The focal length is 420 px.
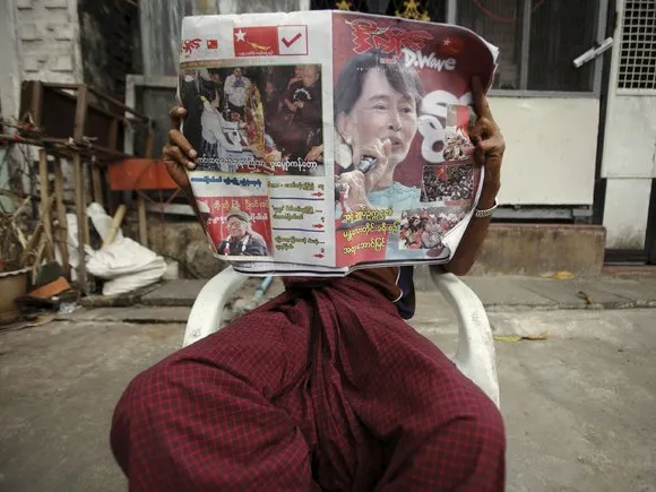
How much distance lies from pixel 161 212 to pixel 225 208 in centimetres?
282

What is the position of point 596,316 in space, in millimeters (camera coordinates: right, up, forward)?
(1776, -463, 2738)

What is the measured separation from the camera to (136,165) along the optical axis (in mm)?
3406

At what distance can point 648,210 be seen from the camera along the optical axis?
3.71 meters

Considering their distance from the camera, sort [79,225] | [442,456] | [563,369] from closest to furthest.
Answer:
[442,456] < [563,369] < [79,225]

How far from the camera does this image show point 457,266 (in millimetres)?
1271

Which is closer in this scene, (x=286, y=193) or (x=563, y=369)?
(x=286, y=193)

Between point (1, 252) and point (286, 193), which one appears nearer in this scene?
point (286, 193)

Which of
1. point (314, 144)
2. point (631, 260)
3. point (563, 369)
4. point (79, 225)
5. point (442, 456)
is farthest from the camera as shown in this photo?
point (631, 260)

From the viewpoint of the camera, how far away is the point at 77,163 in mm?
2966

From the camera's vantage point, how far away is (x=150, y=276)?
10.9ft

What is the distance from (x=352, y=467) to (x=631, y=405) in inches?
58.6

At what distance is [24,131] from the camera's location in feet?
8.56

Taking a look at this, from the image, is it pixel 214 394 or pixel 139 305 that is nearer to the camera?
pixel 214 394

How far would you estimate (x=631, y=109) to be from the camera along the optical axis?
3.57 meters

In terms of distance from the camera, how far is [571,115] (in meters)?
3.54

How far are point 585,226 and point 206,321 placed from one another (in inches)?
140

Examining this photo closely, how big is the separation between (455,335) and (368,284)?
1.46 m

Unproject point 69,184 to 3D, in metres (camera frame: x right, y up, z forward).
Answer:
(-2.23, 0.53, 3.69)

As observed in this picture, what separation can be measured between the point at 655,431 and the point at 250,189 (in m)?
1.72

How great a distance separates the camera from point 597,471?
1.35m

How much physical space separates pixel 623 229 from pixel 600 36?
1659 mm

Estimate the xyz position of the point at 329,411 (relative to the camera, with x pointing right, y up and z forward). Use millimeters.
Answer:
(4, -370, 944)
